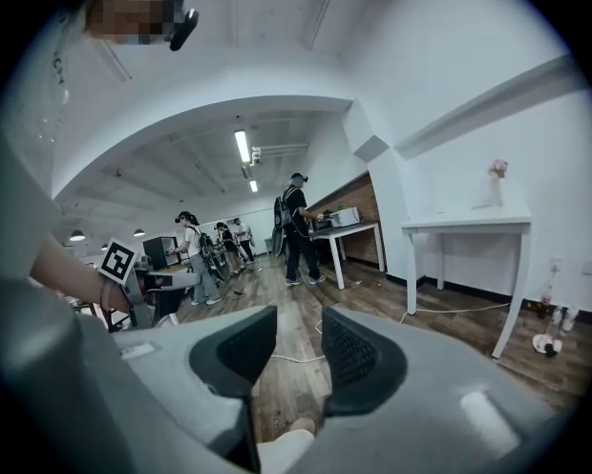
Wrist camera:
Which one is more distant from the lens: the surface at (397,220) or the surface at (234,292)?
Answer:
Farther: the surface at (234,292)
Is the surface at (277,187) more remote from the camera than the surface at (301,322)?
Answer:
Yes
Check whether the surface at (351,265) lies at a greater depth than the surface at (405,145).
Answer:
Yes
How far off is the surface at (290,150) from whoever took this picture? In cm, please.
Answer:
Roughly 316 centimetres.
